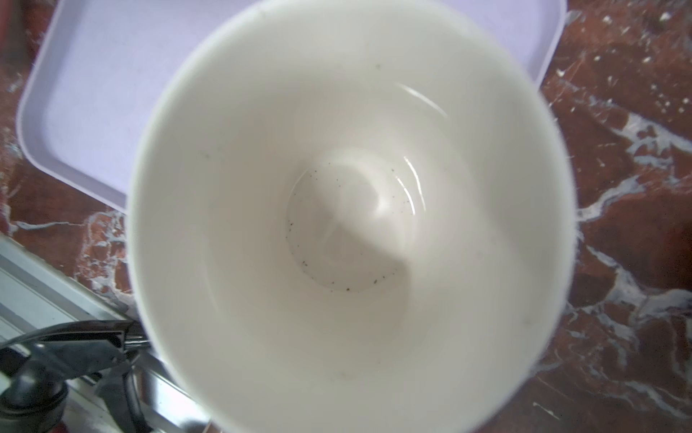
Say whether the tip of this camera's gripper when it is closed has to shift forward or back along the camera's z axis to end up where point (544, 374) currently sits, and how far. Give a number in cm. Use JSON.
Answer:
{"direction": "forward", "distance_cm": 4.8}

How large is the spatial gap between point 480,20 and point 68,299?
0.332 metres

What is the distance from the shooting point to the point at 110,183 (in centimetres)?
17.4

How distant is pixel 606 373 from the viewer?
0.139 metres

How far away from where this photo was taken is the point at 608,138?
0.466 ft

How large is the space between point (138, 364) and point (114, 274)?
0.062m

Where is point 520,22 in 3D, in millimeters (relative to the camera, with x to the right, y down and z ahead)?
(109, -109, 145)

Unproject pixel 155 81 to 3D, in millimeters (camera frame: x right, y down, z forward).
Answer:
(-127, -90, 171)

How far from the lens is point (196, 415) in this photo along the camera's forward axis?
0.164 m

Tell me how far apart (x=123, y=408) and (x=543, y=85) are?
32.0cm

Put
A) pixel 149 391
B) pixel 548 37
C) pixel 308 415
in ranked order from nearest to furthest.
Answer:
pixel 308 415 < pixel 548 37 < pixel 149 391

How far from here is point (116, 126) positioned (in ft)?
0.571

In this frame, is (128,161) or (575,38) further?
(128,161)

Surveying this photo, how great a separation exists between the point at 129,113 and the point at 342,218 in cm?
17.2

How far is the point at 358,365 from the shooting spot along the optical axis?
7.6 cm

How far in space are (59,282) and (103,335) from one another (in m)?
0.075

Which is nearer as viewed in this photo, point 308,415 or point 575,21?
point 308,415

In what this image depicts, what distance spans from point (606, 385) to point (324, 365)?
17.6 centimetres

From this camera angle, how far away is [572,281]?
14.2 centimetres

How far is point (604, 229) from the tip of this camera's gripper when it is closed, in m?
0.169

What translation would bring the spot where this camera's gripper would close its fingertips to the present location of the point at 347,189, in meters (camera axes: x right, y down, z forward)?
(0.007, -0.064, 0.032)

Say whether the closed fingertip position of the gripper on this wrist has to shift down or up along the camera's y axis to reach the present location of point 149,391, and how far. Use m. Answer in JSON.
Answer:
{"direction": "down", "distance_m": 0.062}

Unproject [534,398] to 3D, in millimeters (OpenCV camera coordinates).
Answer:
(116, 99, 142)

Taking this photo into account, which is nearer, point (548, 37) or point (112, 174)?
point (548, 37)

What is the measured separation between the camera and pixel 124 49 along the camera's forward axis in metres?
0.175

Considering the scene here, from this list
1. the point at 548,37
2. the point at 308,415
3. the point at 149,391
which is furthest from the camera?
the point at 149,391

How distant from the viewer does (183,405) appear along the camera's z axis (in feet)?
0.542
